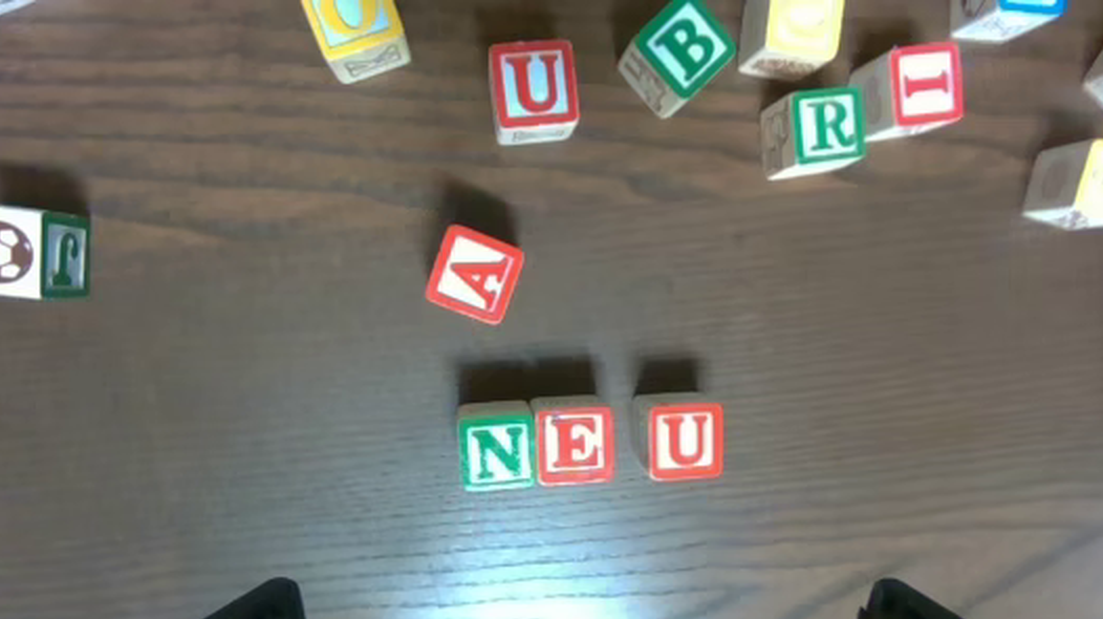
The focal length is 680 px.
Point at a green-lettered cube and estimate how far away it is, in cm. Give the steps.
Location: (495, 427)
Edge pixels: (494, 404), (500, 488)
Apparent span = √((500 - 494)² + (488 - 404)²) = 84 px
Physical span ≈ 3.3 cm
Depth = focal length · physical span / apparent span = 680 · 3.3 / 84 = 26.7 cm
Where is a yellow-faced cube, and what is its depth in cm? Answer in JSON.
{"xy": [347, 38], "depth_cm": 23.6}
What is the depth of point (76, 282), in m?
0.252
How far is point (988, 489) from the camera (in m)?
0.334
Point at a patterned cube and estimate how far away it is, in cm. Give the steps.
Location: (1087, 181)
Edge pixels: (1073, 229), (1101, 139)
Apparent span = √((1101 - 1073)² + (229 - 139)²) = 94 px
Physical span ≈ 4.0 cm
Depth = focal length · physical span / apparent span = 680 · 4.0 / 94 = 28.9 cm
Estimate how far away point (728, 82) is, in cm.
28.8
